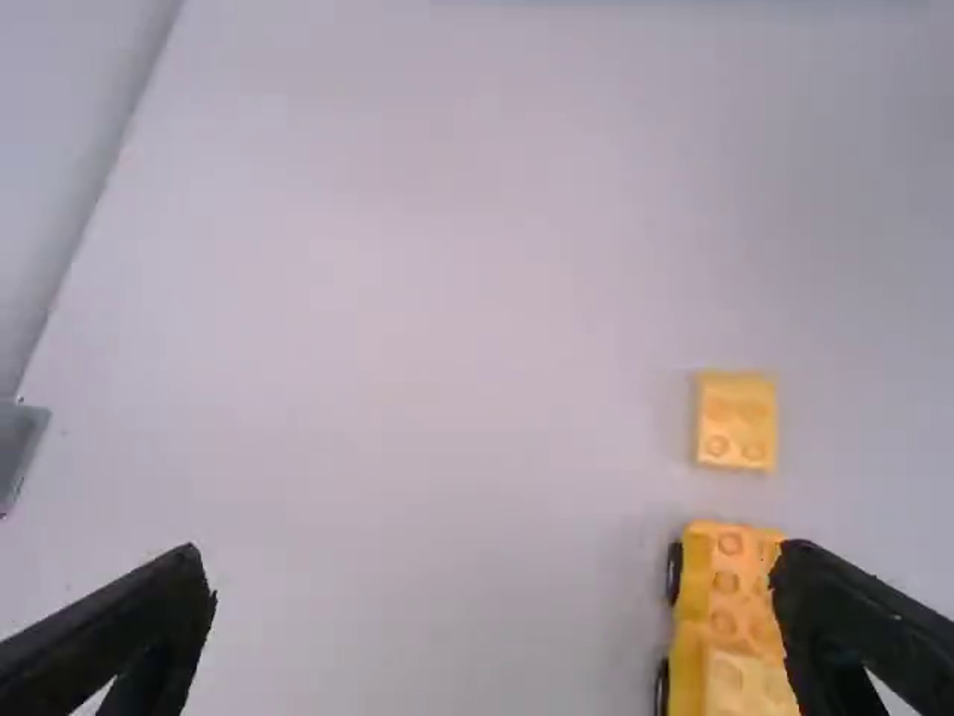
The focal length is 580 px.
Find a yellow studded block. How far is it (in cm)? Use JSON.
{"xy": [737, 433], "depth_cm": 25.6}
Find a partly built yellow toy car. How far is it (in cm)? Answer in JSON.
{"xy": [723, 670], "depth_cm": 21.3}
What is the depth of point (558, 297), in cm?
31.2
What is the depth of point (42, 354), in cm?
36.0
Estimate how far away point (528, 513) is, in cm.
28.0
